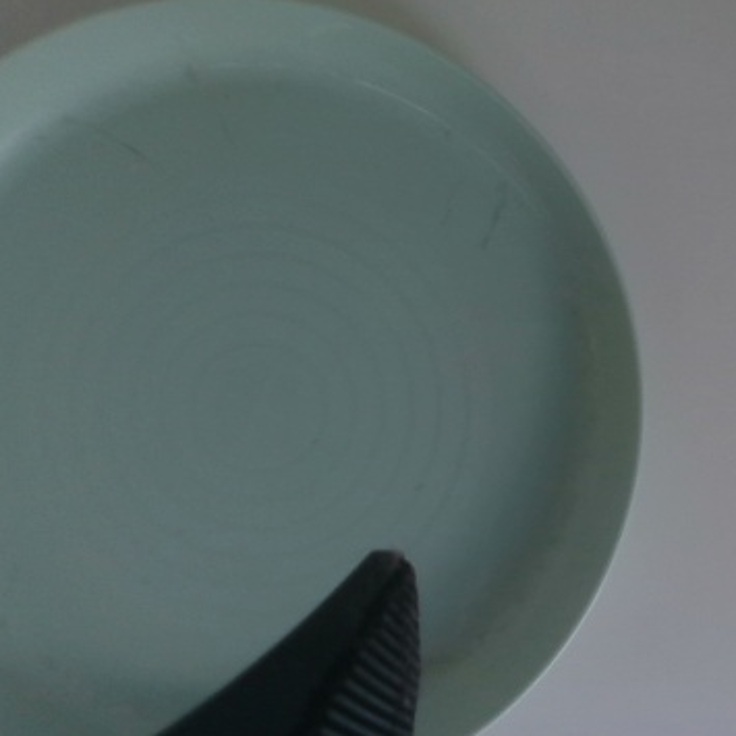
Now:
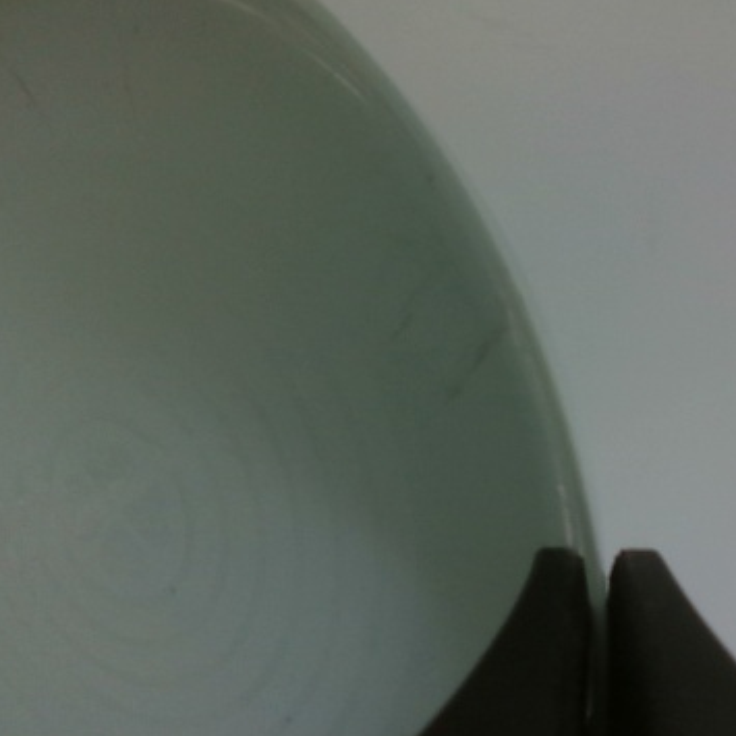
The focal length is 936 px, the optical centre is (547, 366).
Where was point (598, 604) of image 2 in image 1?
on the gripper
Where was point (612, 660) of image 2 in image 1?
on the gripper
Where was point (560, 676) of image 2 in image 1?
on the gripper
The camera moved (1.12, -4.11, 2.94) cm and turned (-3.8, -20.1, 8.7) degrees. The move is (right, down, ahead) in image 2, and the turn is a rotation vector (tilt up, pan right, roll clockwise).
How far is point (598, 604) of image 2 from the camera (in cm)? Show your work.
In image 1: it moves with the camera, so can't triangulate
Depth ≈ 11.7 cm
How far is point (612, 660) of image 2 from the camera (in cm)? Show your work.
In image 1: it moves with the camera, so can't triangulate
Depth ≈ 10.3 cm
